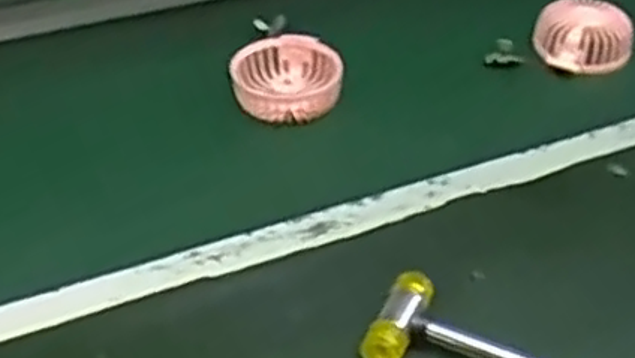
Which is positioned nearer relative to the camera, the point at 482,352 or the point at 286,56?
the point at 482,352

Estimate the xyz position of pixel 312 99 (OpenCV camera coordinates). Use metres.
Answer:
(-0.004, -0.065, 0.731)

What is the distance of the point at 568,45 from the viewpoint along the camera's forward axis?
2.570 ft

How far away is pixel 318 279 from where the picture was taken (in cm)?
54.5

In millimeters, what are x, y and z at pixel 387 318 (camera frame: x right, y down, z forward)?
(40, 80, 506)

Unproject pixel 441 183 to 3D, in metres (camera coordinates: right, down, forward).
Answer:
(0.090, 0.003, 0.641)

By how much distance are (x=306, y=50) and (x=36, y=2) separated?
453 mm

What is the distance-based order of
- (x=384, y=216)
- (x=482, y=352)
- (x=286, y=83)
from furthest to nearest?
(x=286, y=83)
(x=384, y=216)
(x=482, y=352)

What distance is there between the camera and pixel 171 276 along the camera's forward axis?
57.7cm

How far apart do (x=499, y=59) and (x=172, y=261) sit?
14.36 inches

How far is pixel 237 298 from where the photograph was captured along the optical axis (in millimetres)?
536

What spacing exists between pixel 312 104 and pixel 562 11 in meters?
0.252

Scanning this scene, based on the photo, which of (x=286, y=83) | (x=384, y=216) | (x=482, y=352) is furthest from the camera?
(x=286, y=83)

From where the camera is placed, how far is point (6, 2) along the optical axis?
1077mm

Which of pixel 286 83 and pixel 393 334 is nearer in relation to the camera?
pixel 393 334

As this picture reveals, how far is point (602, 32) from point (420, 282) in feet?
1.247

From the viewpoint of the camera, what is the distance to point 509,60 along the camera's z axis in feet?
2.580

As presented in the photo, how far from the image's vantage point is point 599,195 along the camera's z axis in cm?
61.8

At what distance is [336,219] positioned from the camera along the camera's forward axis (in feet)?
2.013

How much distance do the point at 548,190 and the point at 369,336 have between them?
19.3cm

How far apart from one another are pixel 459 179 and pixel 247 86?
0.630 feet

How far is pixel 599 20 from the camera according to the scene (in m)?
0.791
